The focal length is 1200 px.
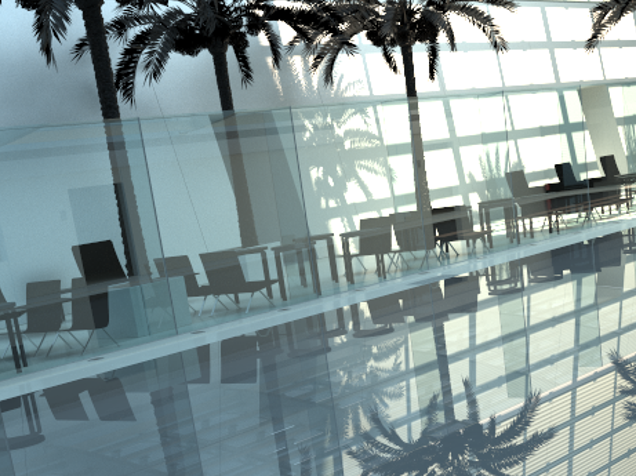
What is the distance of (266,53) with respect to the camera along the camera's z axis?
2786cm

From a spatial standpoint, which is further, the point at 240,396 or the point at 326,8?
the point at 326,8

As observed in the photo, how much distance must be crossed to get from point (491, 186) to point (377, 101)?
132 inches

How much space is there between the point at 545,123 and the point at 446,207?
3.69m

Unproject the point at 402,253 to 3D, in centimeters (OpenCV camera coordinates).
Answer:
(132, 25, 1936)

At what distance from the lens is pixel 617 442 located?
22.2 ft

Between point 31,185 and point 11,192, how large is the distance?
283mm

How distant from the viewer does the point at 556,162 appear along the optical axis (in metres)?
23.3

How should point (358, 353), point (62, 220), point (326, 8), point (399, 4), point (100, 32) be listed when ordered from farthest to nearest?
point (399, 4), point (326, 8), point (100, 32), point (62, 220), point (358, 353)

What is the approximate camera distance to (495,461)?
671 cm

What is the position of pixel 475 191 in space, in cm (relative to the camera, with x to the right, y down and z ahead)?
(266, -75, 2109)

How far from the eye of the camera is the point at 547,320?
12.2 metres

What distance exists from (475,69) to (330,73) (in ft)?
23.8

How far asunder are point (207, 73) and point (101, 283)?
12212 mm

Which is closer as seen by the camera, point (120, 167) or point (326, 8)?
point (120, 167)

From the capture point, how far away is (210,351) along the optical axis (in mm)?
13772

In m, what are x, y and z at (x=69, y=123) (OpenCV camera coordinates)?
(-2.83, -1.24, 14.58)

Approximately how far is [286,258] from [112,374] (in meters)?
4.76

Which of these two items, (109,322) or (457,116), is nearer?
(109,322)

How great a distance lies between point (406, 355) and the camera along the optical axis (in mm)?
11279

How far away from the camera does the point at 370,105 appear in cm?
1900

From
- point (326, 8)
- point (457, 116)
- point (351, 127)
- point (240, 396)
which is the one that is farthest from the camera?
point (326, 8)

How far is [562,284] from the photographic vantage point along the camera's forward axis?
50.2 feet
